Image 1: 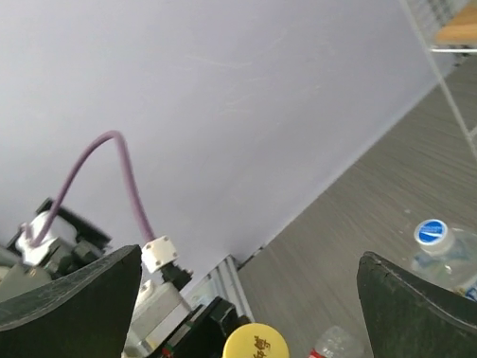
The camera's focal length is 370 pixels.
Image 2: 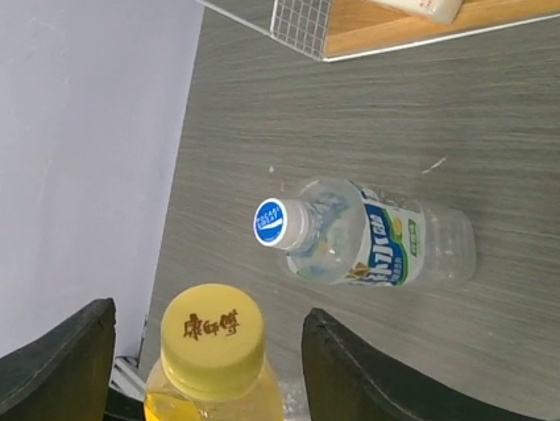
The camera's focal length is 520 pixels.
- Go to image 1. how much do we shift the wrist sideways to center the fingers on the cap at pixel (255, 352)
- The side offset from the fingertips to the cap at pixel (255, 352) works out to 0.3 cm to the right.
